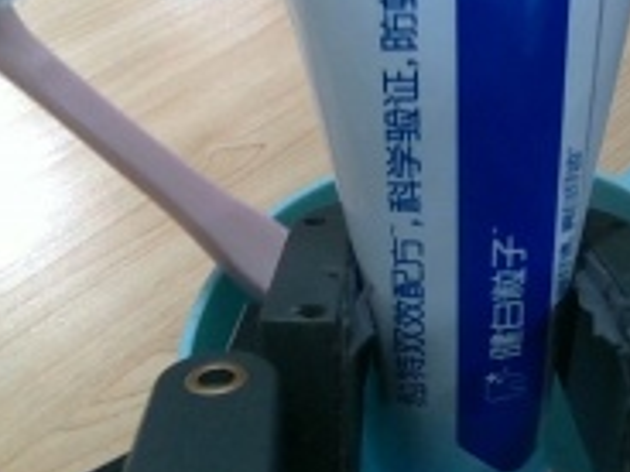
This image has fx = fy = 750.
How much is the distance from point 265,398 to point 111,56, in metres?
It's about 0.304 m.
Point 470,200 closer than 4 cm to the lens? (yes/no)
no
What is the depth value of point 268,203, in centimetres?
27.3 cm.
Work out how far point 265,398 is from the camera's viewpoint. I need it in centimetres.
Roughly 7.1 cm from the viewpoint.
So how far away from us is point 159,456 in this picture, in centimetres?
6.4 cm or so.
